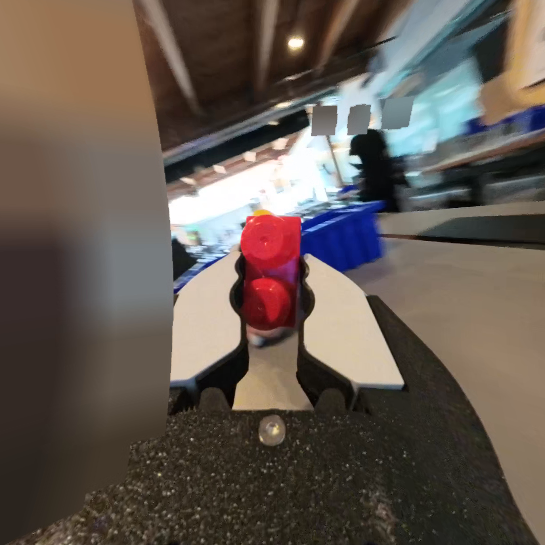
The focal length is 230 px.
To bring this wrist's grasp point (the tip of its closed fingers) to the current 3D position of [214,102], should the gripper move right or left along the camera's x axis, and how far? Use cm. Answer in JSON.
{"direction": "left", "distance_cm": 112.7}

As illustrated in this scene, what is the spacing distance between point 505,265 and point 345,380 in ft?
1.031

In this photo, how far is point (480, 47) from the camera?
51.44 inches

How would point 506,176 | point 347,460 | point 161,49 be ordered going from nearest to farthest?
point 347,460, point 161,49, point 506,176

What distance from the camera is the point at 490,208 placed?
44.6cm

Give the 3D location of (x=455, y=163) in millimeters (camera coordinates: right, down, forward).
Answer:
(1263, -752, 1579)

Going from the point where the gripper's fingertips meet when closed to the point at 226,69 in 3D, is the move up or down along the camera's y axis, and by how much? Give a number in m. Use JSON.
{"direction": "up", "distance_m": 3.426}

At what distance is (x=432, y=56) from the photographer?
3.719m

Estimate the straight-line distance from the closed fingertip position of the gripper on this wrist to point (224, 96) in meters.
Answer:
5.662

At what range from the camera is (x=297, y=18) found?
344.8 cm

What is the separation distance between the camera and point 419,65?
156.65 inches

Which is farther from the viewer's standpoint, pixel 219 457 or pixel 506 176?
pixel 506 176

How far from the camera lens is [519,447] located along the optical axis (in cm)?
11.5

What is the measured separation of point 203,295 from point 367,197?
3537 millimetres

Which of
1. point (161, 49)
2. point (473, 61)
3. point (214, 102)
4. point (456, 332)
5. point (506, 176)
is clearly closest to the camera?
point (456, 332)

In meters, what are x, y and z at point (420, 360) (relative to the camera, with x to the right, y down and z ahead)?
(0.043, 0.026, 0.067)

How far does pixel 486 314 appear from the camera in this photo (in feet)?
0.666

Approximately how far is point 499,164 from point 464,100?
10.824ft

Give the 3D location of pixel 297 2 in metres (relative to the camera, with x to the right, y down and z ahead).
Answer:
(0.340, -3.749, 3.171)

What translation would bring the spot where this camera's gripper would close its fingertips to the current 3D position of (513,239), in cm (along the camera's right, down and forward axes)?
(31.7, -3.4, 15.8)

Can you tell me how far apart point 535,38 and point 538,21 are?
0.013 m

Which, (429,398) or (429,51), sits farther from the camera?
(429,51)

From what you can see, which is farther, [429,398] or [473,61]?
[473,61]

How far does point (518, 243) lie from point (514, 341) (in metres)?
0.206

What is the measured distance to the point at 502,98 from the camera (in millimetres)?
1328

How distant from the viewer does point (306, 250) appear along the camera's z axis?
16.62 inches

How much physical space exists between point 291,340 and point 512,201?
360.9cm
